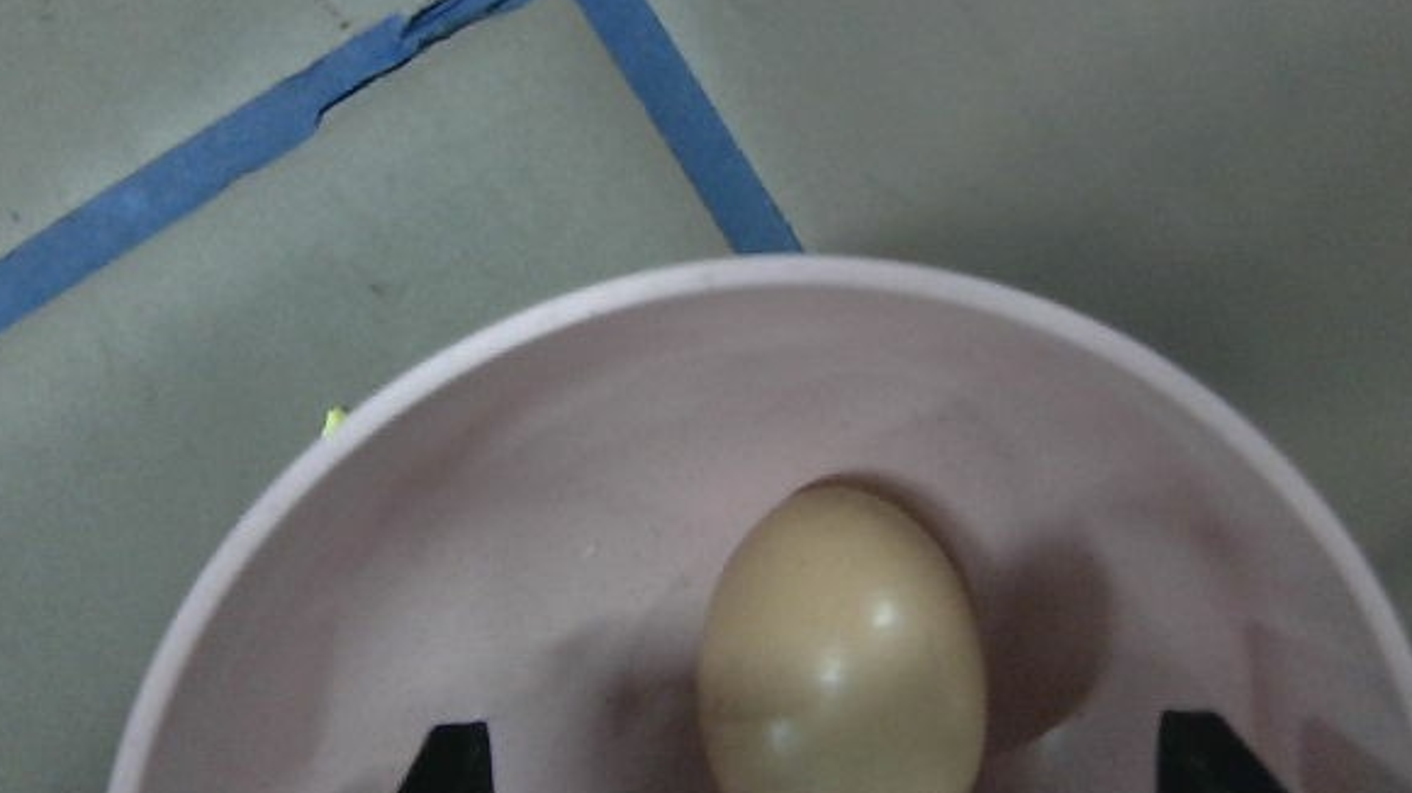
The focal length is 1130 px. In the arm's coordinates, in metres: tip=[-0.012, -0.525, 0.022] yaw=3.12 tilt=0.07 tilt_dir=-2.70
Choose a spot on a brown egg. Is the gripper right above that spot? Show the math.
Brown egg: pixel (843, 684)
Going straight down, the gripper lands at: (816, 750)
Gap right in the image ≈ 0.003 m
Gap up in the image ≈ 0.011 m
Image right, in the arm's axes = (cos(yaw), sin(yaw)) = (cos(3.12), sin(3.12)) = (-1.000, 0.022)
Image up, in the arm's axes = (-sin(yaw), cos(yaw)) = (-0.022, -1.000)
Move = gap right · image right + gap up · image up = 0.003 · (-1.000, 0.022) + 0.011 · (-0.022, -1.000) = (-0.003, -0.011) m
New position = tip + move = (-0.012, -0.525) + (-0.003, -0.011) = (-0.015, -0.536) m
Length of the move = √((-0.003)² + (-0.011)²) = 0.011 m
Lined up (within 0.02 m)? 0.011 < 0.02, so yes
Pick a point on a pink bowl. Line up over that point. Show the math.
Pink bowl: pixel (553, 487)
Going straight down, the gripper lands at: (816, 750)
Gap right in the image ≈ -0.038 m
Gap up in the image ≈ 0.036 m
Image right, in the arm's axes = (cos(yaw), sin(yaw)) = (cos(3.12), sin(3.12)) = (-1.000, 0.022)
Image up, in the arm's axes = (-sin(yaw), cos(yaw)) = (-0.022, -1.000)
Move = gap right · image right + gap up · image up = -0.038 · (-1.000, 0.022) + 0.036 · (-0.022, -1.000) = (0.037, -0.037) m
New position = tip + move = (-0.012, -0.525) + (0.037, -0.037) = (0.025, -0.562) m
Length of the move = √(0.037² + (-0.037)²) = 0.052 m
Lined up to begin with (within 0.02 m)? 0.052 ≥ 0.02, so no
